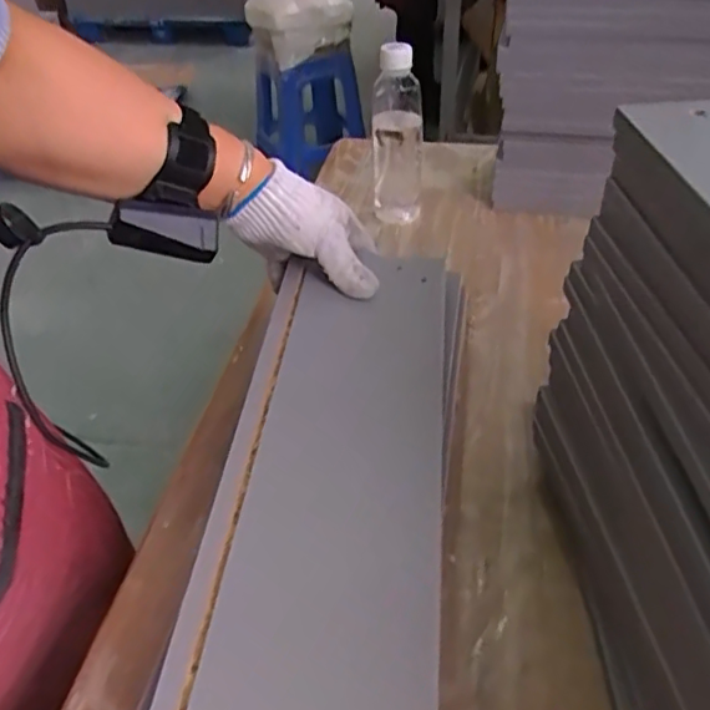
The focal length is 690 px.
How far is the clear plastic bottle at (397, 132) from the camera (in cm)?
72.1
